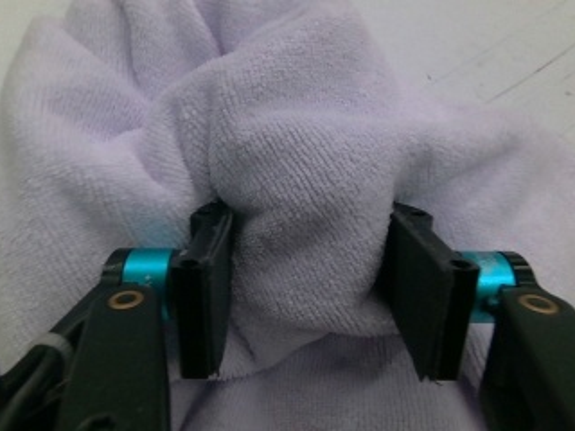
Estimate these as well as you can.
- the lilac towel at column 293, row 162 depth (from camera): 0.09 m.
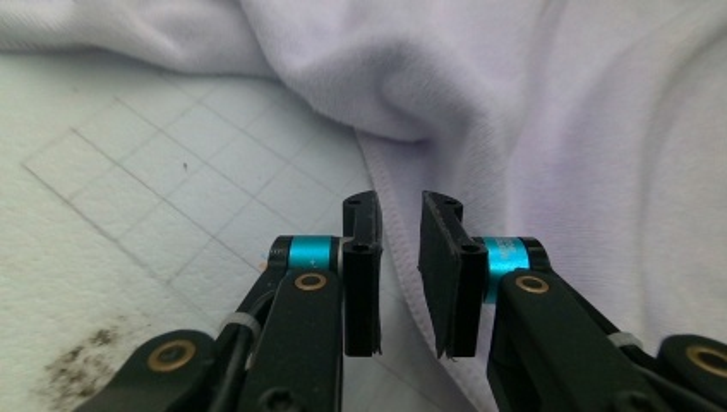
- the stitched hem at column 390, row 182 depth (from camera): 0.14 m.
